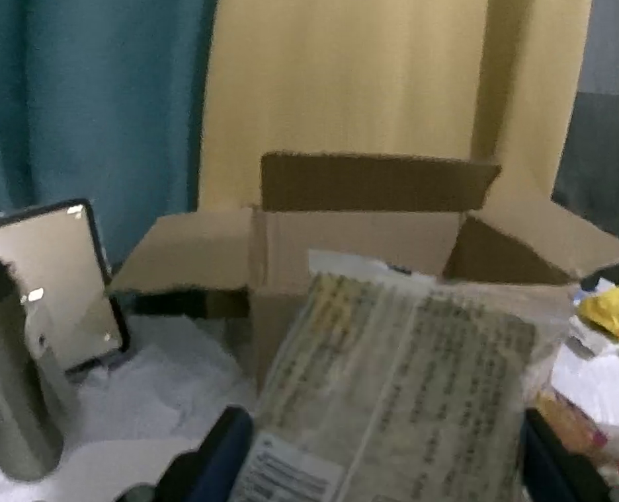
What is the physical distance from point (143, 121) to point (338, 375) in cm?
41.4

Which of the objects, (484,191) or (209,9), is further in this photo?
(484,191)

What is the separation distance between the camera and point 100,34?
1.139ft

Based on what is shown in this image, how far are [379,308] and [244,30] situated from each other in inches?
14.41

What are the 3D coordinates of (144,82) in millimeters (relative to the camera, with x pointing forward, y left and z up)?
(407, 192, 194)

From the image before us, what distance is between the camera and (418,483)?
0.088m

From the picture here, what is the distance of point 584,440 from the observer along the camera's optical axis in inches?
8.41

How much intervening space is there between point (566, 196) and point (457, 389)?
906 mm

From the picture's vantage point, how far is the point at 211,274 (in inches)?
11.50

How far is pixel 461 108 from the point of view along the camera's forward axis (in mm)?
485

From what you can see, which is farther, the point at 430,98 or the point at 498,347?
the point at 430,98

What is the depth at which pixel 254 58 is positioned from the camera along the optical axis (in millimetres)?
397

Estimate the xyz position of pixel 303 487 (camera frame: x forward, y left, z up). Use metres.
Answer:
(0.092, 0.003, -0.061)

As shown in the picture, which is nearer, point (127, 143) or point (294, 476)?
point (294, 476)

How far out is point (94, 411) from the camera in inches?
12.40

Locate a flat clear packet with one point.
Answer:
[389,446]

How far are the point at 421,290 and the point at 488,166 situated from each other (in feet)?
1.104

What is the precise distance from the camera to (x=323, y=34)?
0.398 m
